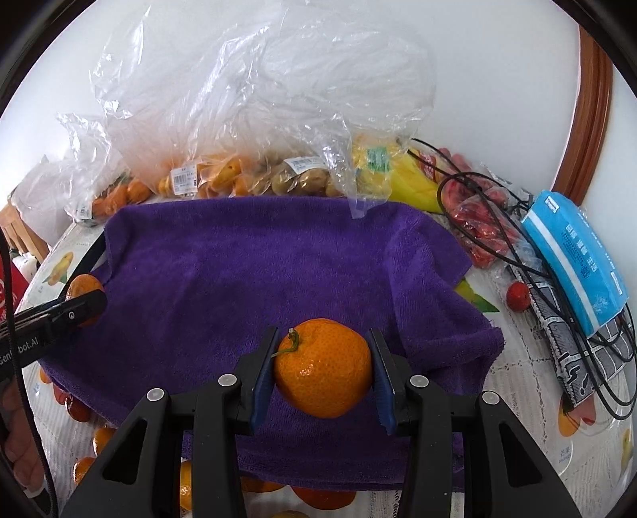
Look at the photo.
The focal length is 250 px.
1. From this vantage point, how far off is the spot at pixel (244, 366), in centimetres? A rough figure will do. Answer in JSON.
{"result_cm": 8}
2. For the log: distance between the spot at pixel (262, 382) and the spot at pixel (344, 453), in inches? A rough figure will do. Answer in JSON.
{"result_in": 3}
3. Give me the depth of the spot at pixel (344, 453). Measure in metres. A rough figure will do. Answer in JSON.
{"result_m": 0.10}
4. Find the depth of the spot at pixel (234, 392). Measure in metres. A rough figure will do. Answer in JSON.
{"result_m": 0.07}
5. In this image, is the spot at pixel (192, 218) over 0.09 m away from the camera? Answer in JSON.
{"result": true}
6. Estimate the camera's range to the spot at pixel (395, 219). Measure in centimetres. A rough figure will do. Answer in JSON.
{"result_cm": 21}
